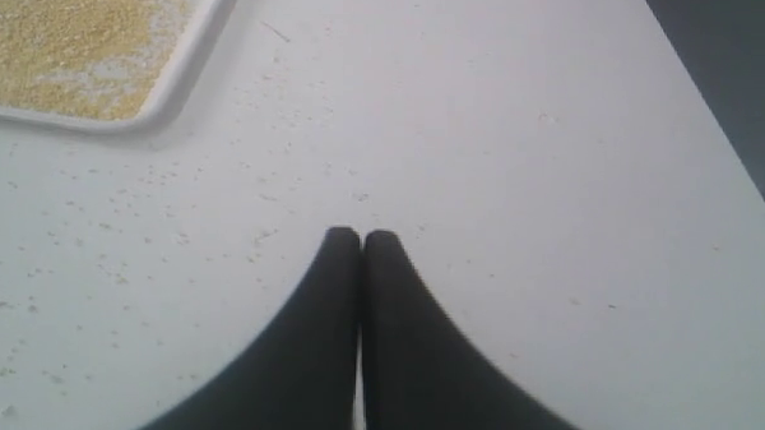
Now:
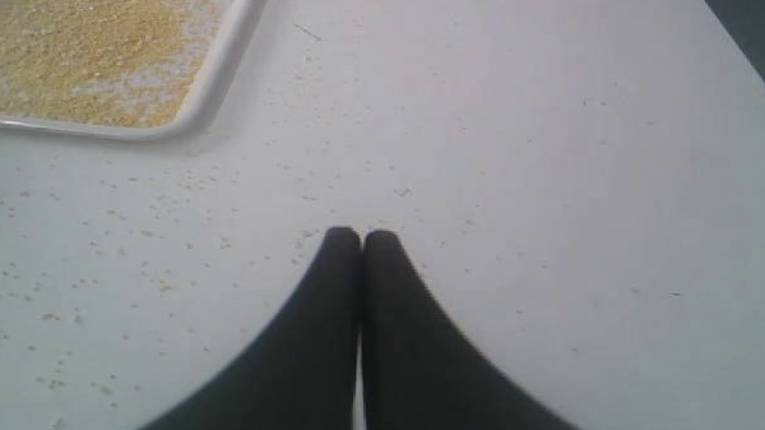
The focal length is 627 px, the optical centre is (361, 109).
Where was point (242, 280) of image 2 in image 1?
[199, 276]
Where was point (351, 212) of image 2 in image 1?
[310, 214]
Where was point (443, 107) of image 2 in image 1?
[405, 115]
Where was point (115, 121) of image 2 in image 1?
[78, 112]
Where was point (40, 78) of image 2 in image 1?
[3, 63]
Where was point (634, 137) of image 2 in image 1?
[584, 153]
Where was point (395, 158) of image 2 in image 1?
[356, 163]
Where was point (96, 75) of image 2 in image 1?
[61, 64]
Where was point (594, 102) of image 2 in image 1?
[549, 118]
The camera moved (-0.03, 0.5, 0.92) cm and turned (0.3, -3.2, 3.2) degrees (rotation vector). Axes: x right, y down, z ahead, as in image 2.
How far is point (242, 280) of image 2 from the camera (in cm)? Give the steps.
Same point in image 1: (199, 276)
Lens distortion: small
Without the rotation = (199, 276) rotated by (-0.3, 3.2, -3.2) degrees = (245, 285)
Parallax in y = 285 - 280 = 5 px, too small to triangulate
Estimated depth ≈ 29.9 cm
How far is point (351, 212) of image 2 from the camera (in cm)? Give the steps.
Same point in image 1: (310, 214)
Lens distortion: small
Without the rotation = (310, 214) rotated by (-0.3, 3.2, -3.2) degrees = (351, 219)
Parallax in y = 219 - 212 = 7 px, too small to triangulate
Estimated depth ≈ 33.7 cm
